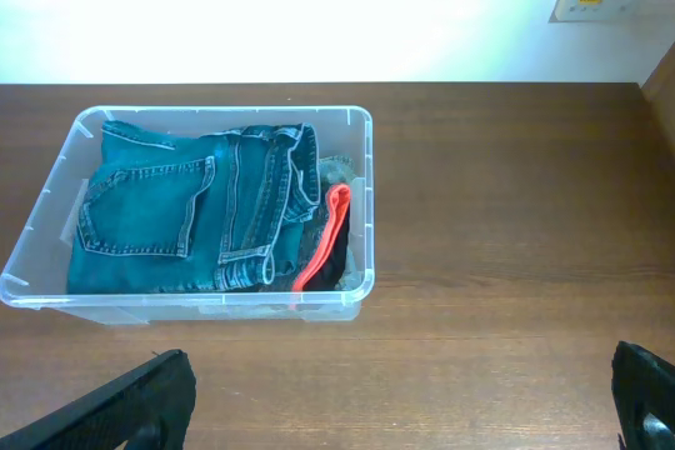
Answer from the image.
fingertips → the container at pixel (365, 188):
0.401 m.
